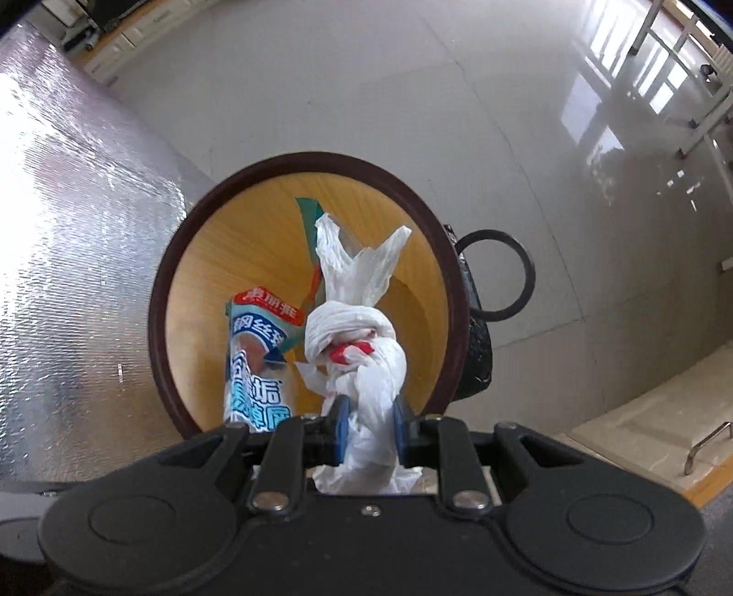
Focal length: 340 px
What's the camera depth reading for the surface at (480, 383)? 471 mm
What's the as-the-crow-flies distance from the surface at (118, 284) to the knotted white plastic bag at (355, 330)? 321 mm
Which has the lower depth value, the knotted white plastic bag at (355, 330) or the surface at (615, 315)? the knotted white plastic bag at (355, 330)
Can you tell how far the surface at (164, 163) is from the camera? 436 mm
Work out how much farther the surface at (306, 143) lies from the camera than the surface at (547, 307) does. 142 mm
Please tell me the depth of the surface at (661, 384) as seen from the camera. 610 mm
Length of the straight line joining the surface at (306, 143) and the surface at (164, 163)? 486 mm
What's the camera depth reading for the surface at (118, 284)? 308 mm
